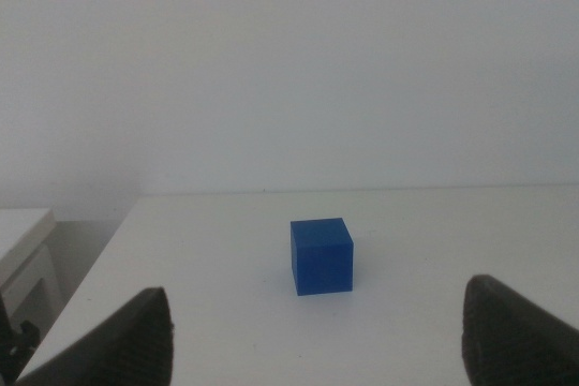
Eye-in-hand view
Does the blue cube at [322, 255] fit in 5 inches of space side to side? Yes.
